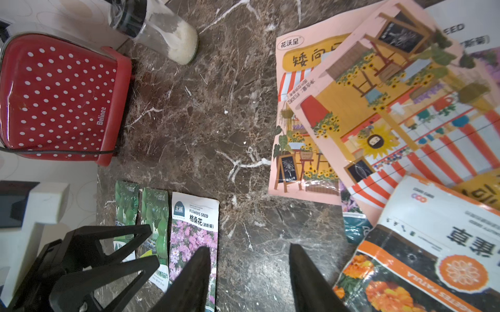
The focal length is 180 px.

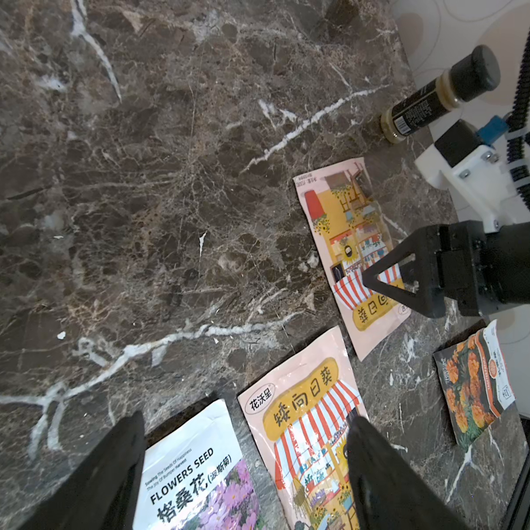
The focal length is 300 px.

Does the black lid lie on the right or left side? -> right
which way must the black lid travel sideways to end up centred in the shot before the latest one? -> right
